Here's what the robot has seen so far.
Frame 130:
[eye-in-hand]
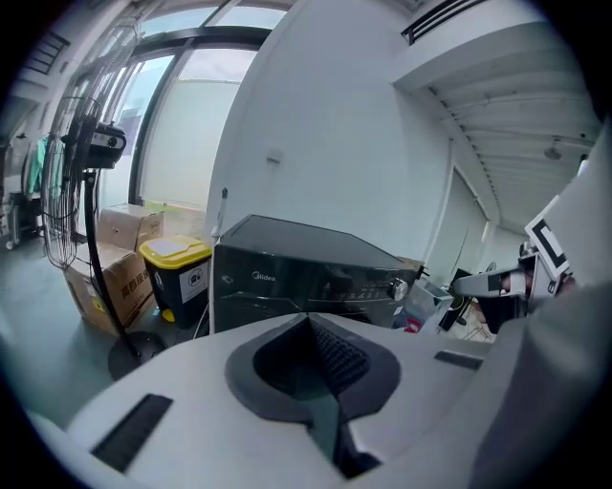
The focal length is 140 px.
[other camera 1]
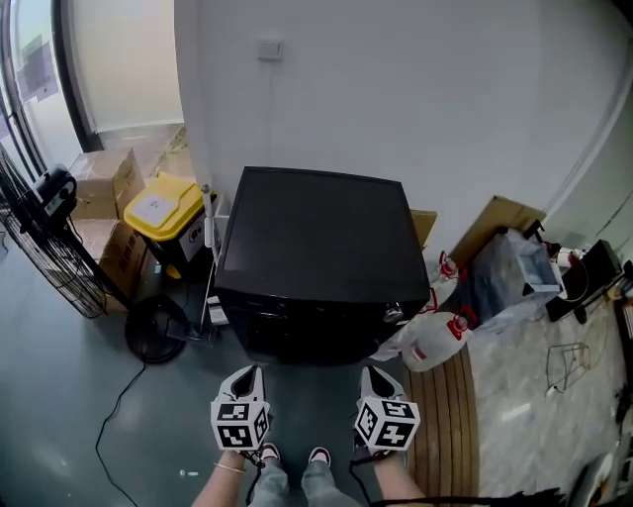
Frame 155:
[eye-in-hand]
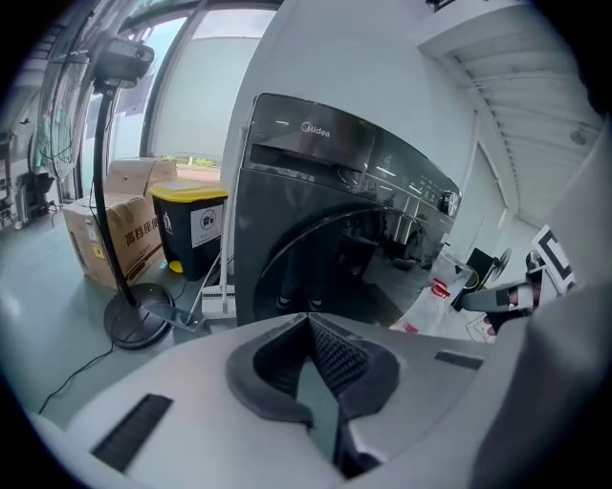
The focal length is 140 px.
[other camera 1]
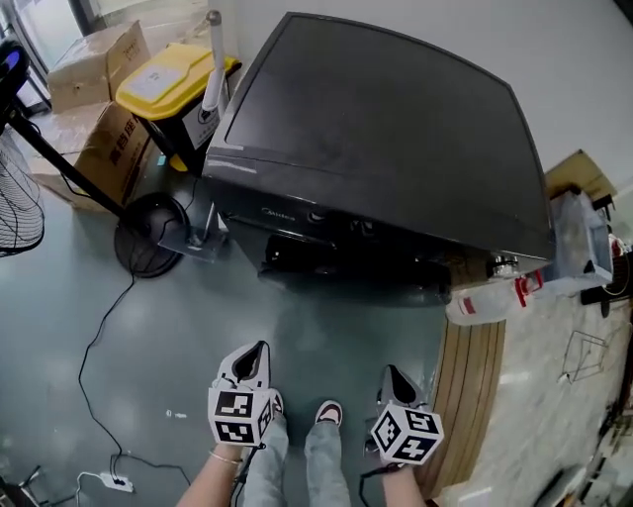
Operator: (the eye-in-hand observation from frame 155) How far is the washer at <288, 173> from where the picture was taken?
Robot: About 21.6 cm
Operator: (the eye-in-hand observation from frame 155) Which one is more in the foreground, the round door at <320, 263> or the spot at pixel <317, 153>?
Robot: The spot at pixel <317, 153>
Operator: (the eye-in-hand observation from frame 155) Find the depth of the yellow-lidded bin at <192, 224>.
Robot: About 62.5 cm
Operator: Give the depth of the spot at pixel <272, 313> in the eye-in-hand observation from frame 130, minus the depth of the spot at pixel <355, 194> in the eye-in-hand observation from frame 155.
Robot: 6.6 cm
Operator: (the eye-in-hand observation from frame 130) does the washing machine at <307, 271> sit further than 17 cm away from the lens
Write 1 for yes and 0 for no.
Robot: 1
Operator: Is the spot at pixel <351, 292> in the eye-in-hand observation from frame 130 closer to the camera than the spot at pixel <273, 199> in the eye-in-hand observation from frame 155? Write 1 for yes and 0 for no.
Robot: 0
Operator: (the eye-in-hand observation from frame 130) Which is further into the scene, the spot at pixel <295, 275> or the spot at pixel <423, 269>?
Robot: The spot at pixel <423, 269>
